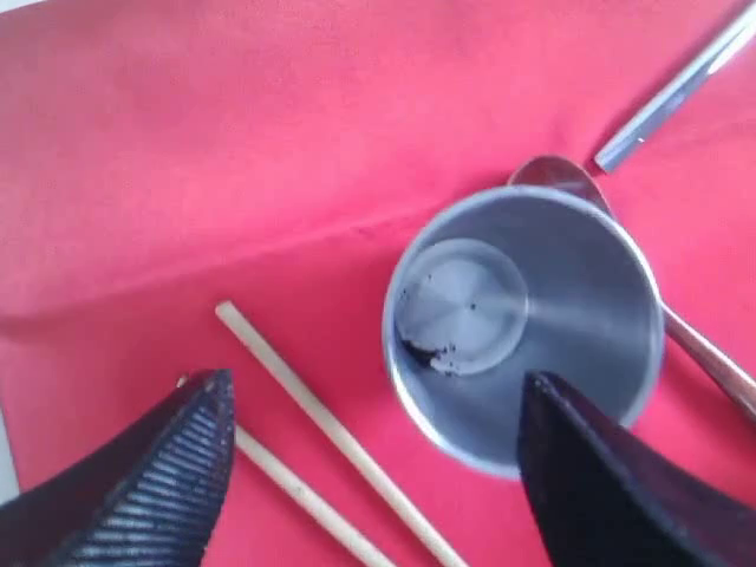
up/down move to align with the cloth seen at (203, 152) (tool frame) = 31 mm up
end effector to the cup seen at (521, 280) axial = 118 mm
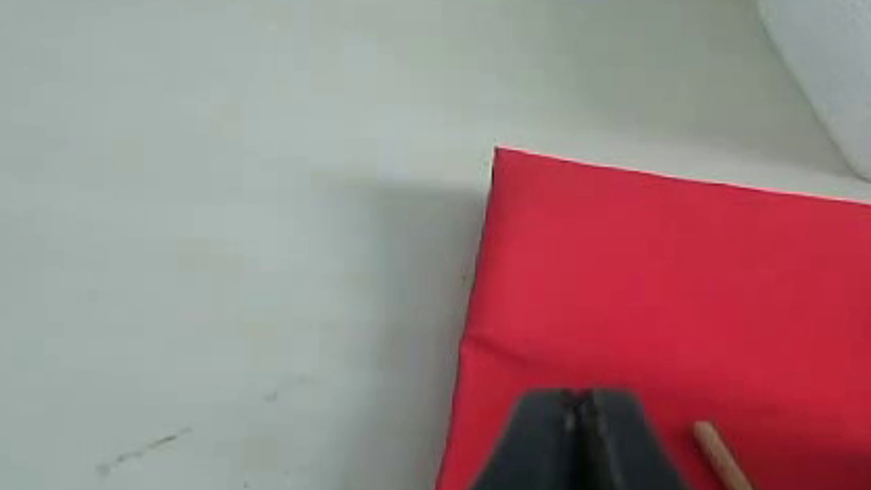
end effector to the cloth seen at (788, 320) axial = 247 mm
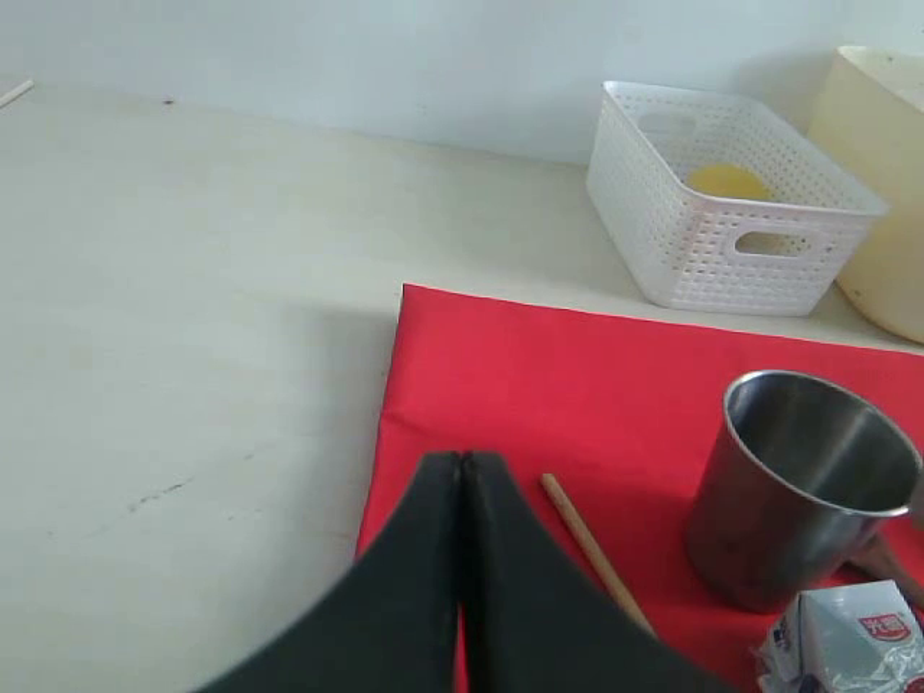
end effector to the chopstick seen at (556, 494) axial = 182 mm
